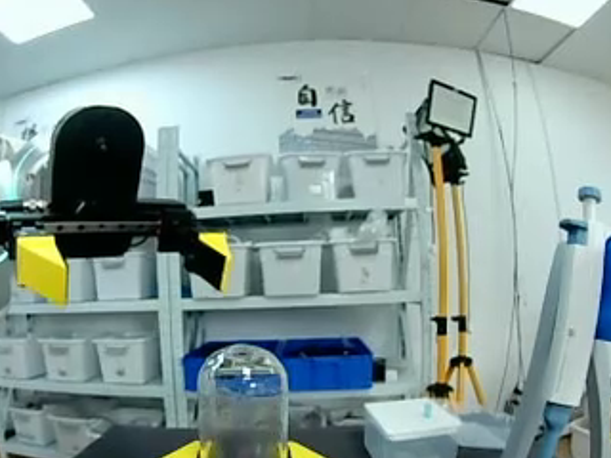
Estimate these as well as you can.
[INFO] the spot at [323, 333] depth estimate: 2.28 meters
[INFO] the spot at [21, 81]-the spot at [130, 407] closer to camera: the spot at [130, 407]
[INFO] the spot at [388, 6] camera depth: 2.19 meters
